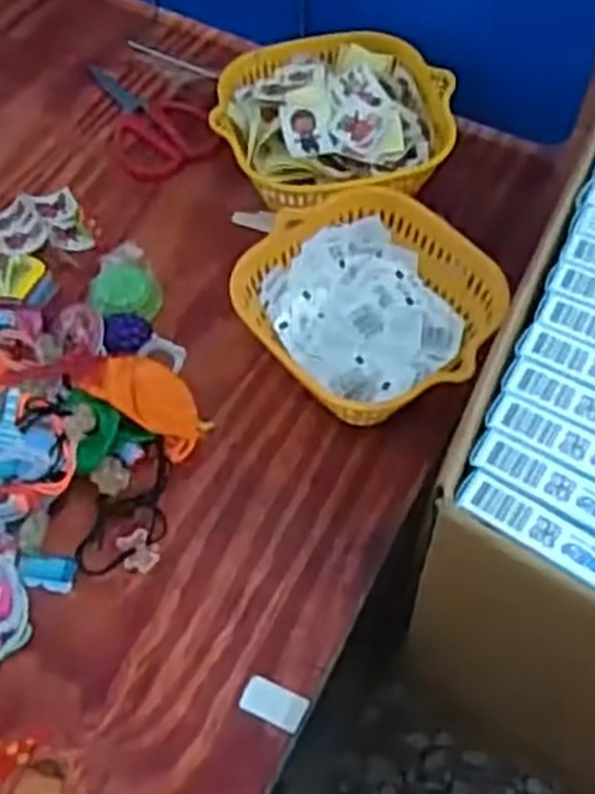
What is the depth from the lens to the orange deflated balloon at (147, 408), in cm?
52.7
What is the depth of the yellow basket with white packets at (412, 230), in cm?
54.1
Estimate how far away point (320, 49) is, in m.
0.596
